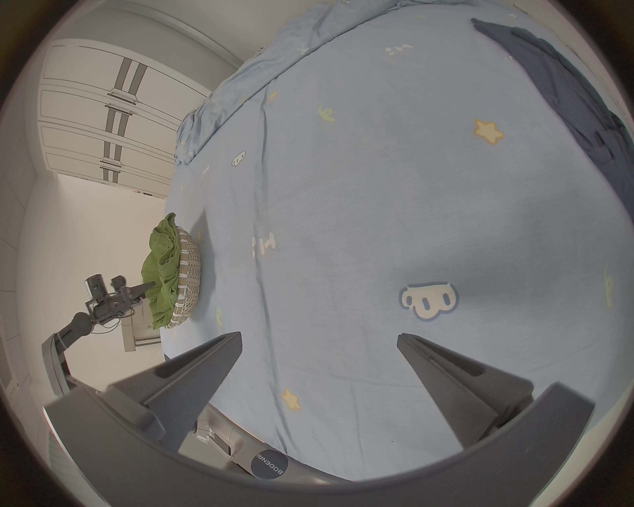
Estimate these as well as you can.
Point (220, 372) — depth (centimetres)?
Point (220, 372) lies at roughly 6.6 centimetres from the camera.
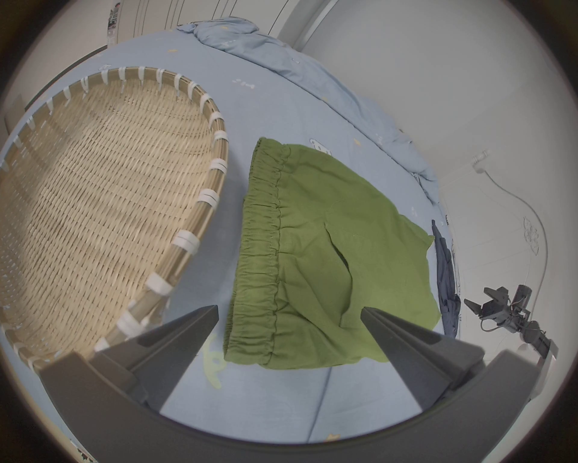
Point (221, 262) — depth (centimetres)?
Point (221, 262) lies at roughly 13.7 centimetres from the camera.
